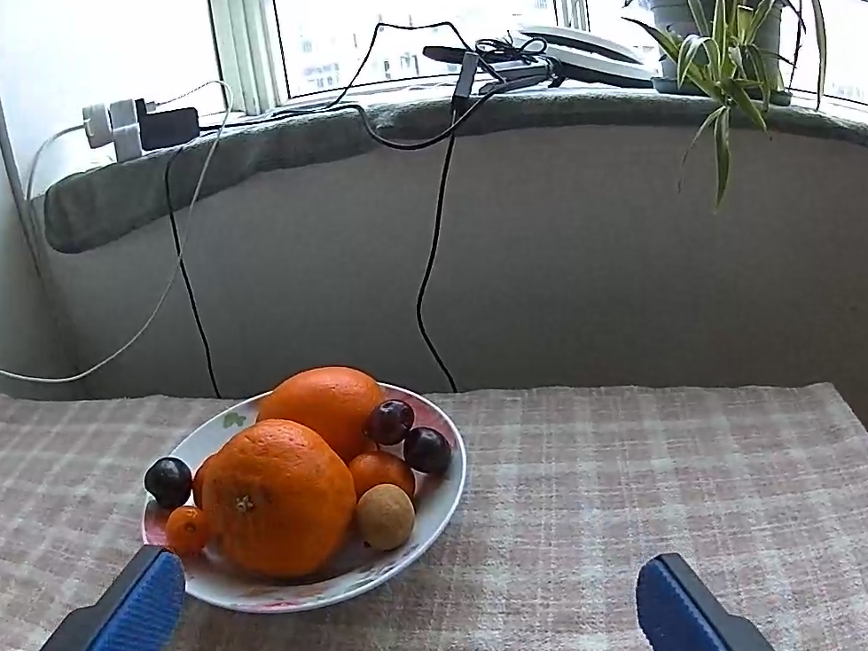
To grasp the brown round fruit near column 385, row 517, the gripper must open about 3cm.
The picture puts the brown round fruit near column 385, row 517 at a depth of 24cm.
From the image, the width of the large orange near column 281, row 501 is estimated at 7cm.
